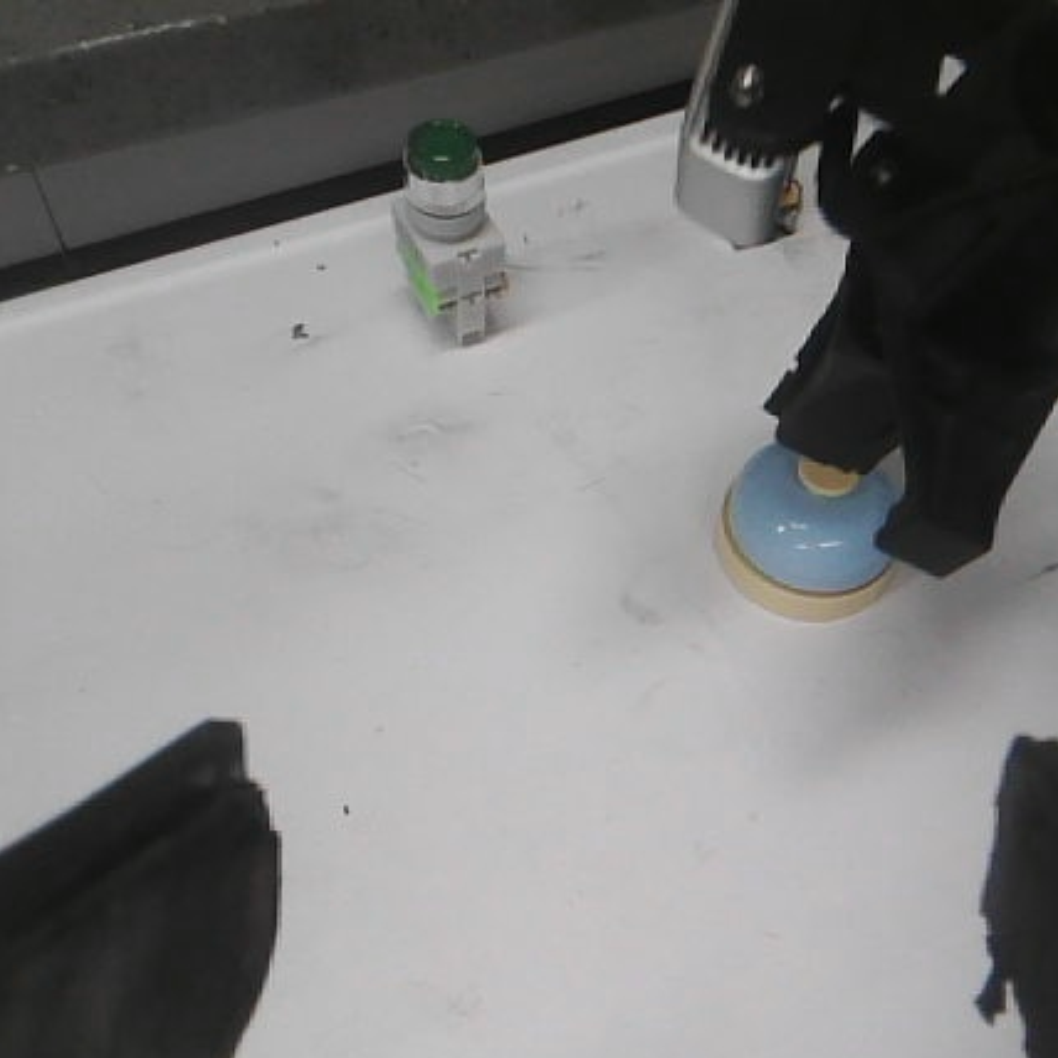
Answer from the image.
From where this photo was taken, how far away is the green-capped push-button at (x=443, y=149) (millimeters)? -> about 400 millimeters
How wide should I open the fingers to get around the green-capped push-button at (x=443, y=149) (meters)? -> about 0.023 meters
